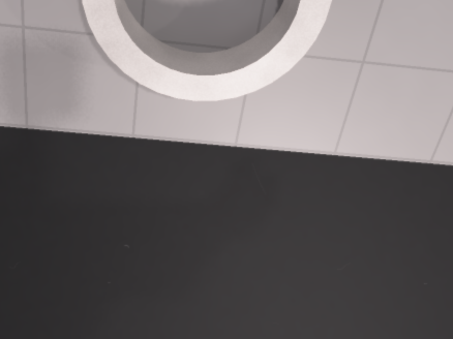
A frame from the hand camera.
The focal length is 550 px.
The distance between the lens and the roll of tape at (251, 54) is 244 mm.
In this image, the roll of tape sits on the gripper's right.
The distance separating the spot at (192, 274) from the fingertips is 234 mm.
